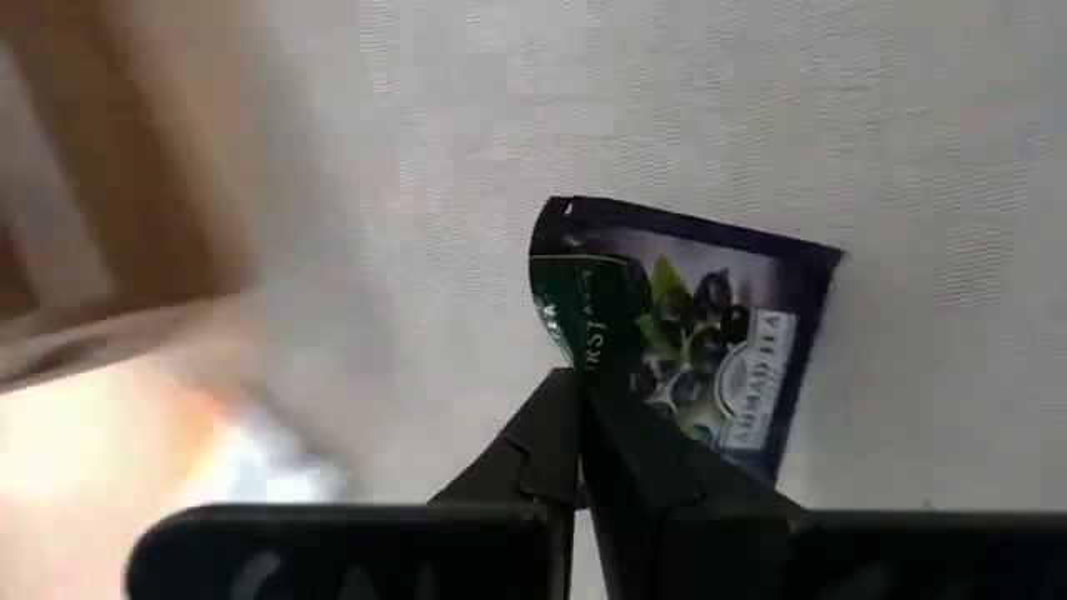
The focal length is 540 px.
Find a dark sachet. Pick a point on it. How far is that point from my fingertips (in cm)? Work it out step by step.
Where the fingertips would meet: at (587, 399), depth ≈ 11.0 cm
Dark sachet: at (679, 297), depth ≈ 11.0 cm
Forward = object depth − fingertip depth = 11.0 − 11.0 = 0.0 cm
Right of the fingertips ≈ 1.9 cm
Down from the fingertips ≈ -2.1 cm
Straight-line distance = √(forward² + right² + down²) = √(0.0² + 1.9² + (-2.1)²) = 2.8 cm
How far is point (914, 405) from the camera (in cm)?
12.3
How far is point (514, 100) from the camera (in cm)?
14.3
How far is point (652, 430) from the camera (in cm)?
7.8
